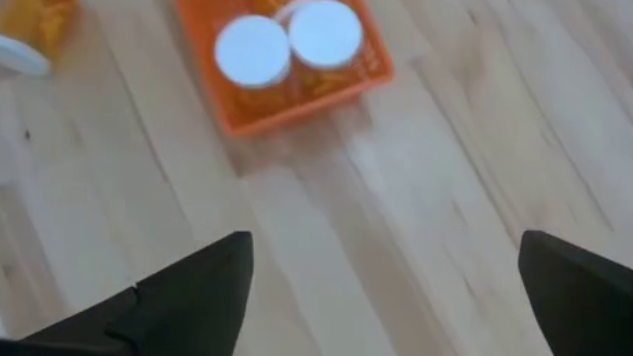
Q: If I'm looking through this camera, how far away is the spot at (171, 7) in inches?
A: about 13.9 inches
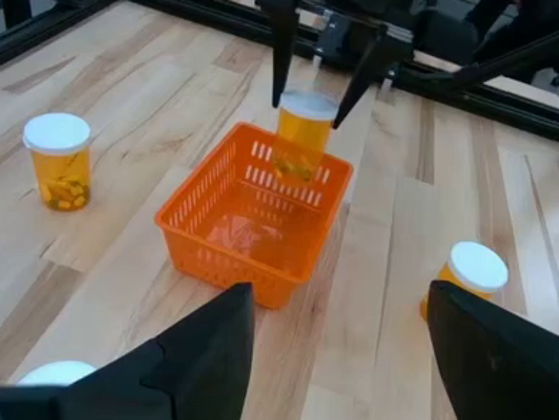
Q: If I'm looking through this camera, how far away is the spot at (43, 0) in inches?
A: about 24.8 inches
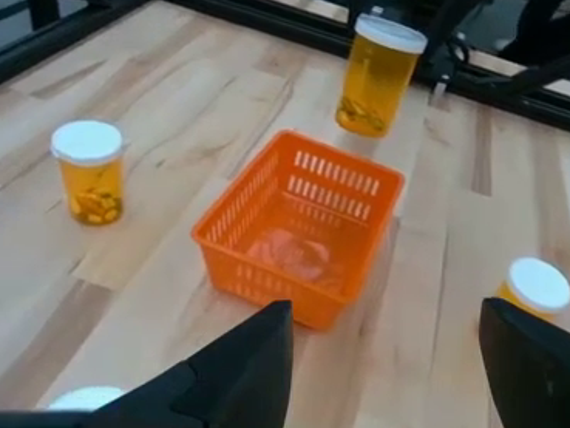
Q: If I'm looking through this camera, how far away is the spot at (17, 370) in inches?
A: about 11.9 inches
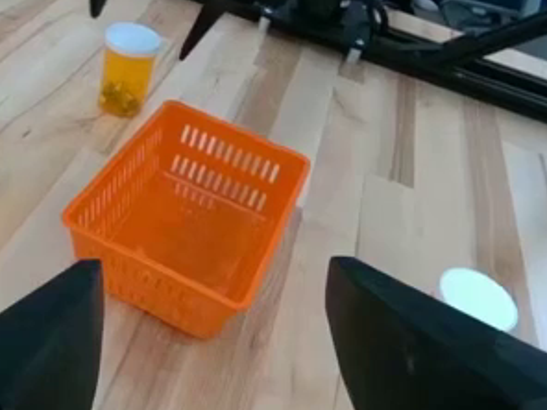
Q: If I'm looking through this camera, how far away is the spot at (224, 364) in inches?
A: about 13.8 inches
